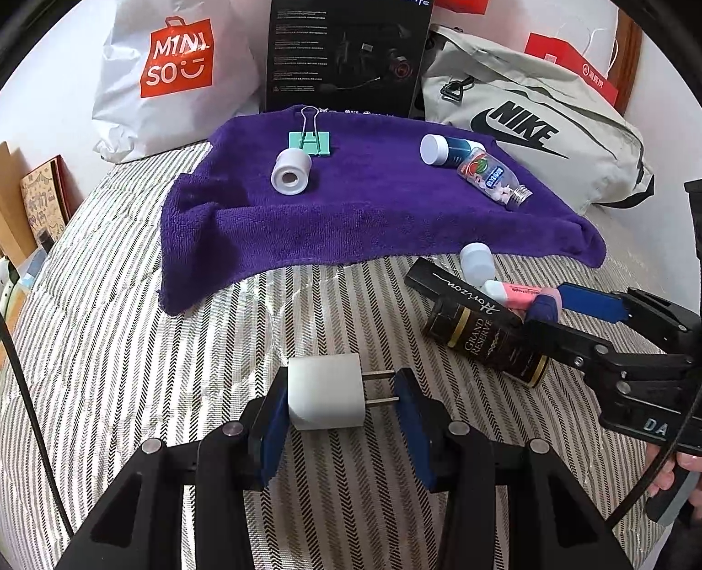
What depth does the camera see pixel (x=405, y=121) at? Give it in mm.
300 mm.
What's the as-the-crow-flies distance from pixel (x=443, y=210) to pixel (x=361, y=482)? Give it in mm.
155 mm.
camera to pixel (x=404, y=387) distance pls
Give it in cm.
10.0 cm.
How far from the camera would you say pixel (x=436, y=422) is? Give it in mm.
76 mm.
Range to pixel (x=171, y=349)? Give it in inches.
4.8 in.
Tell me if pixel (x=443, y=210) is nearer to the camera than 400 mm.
Yes.
